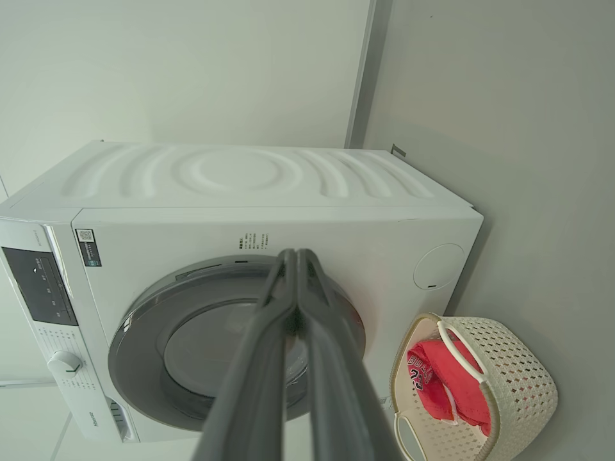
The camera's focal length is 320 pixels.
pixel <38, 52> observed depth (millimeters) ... 773
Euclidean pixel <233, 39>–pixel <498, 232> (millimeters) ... 777
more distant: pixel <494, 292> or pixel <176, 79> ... pixel <176, 79>
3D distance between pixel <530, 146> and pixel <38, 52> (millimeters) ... 1121
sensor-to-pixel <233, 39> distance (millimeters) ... 838
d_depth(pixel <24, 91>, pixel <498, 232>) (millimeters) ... 235
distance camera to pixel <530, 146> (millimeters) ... 502
